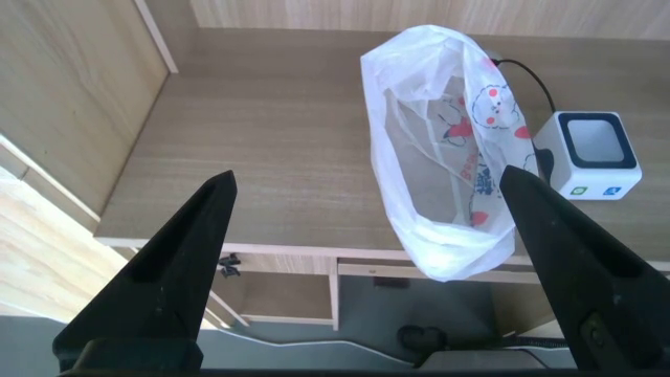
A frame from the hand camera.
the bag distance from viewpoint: 21 in
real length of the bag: 13 in
